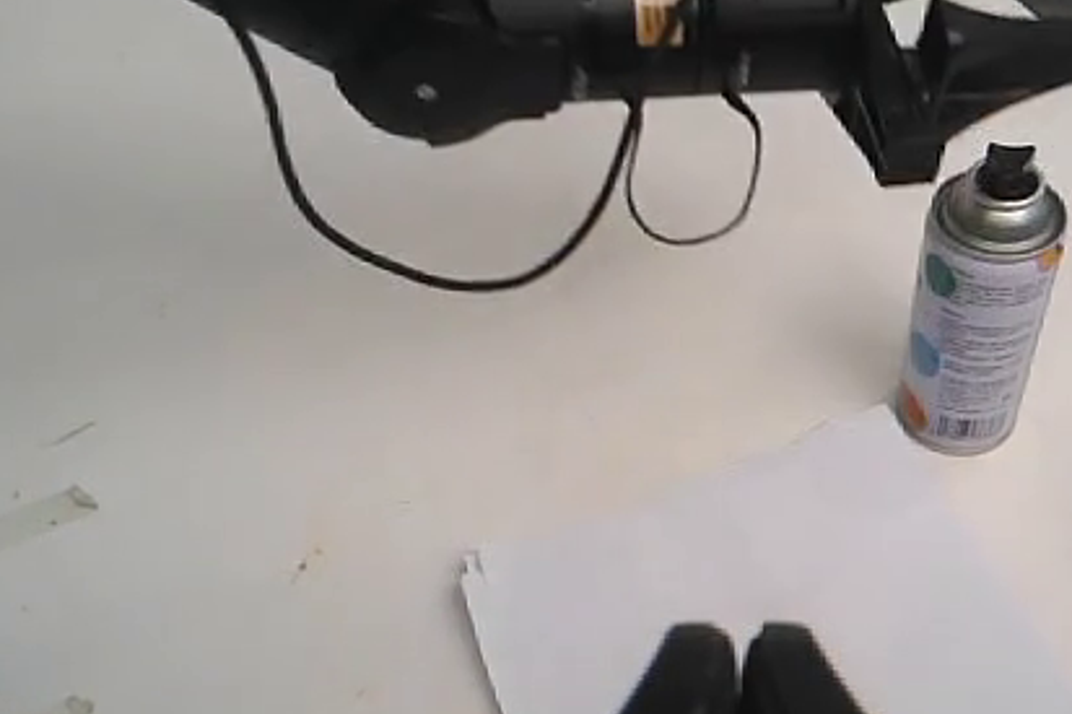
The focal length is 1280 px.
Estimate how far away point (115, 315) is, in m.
0.698
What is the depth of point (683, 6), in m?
0.460
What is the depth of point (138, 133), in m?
0.802
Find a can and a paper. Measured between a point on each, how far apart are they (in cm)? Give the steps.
Can: pixel (990, 258), depth: about 54.4 cm
Paper: pixel (834, 536), depth: about 59.9 cm
Offset across the image: about 13.7 cm
Depth offset = 59.9 - 54.4 = 5.5 cm
Total distance = sqrt(offset across the image^2 + depth offset^2) = sqrt(13.7^2 + 5.5^2) = 14.8 cm
